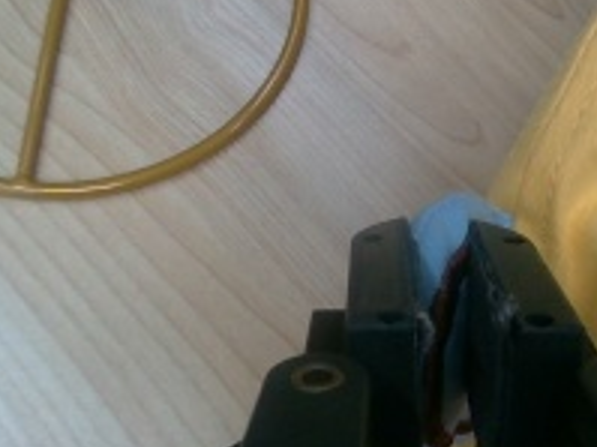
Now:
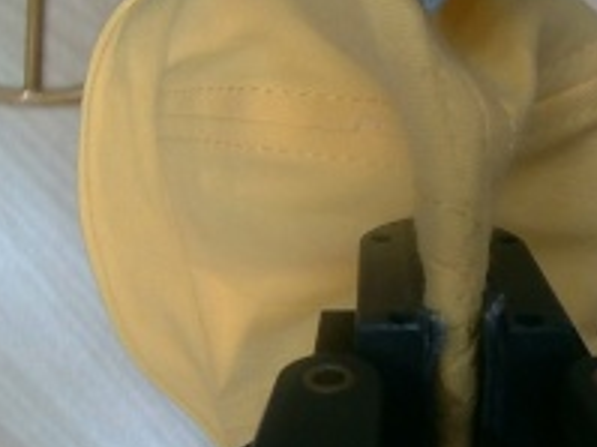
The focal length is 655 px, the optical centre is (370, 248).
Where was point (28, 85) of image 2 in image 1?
[19, 175]
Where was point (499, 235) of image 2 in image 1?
moved
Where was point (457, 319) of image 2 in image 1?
moved
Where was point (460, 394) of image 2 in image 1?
moved
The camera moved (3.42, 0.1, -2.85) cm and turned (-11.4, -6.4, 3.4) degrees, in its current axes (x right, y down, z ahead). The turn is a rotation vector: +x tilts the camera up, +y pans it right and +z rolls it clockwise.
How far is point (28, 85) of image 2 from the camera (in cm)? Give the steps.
In image 1: (19, 175)
Lens distortion: small
Without the rotation = (19, 175) rotated by (11.4, 6.4, -3.4) degrees = (90, 65)
Parallax in x = 90 - 28 = 62 px
Pixels from centre = 90 - 370 = -280 px
Depth = (focal length * move right - pixels from centre * move ahead) / parallax = (655 * 3.42 - (-280) * (-2.85)) / 62 = (2240.1 - 798) / 62 = 1442.1 / 62 = 23.3 cm
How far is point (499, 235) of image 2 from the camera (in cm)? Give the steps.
In image 1: it moved, so can't triangulate
Depth by eye: about 11.1 cm
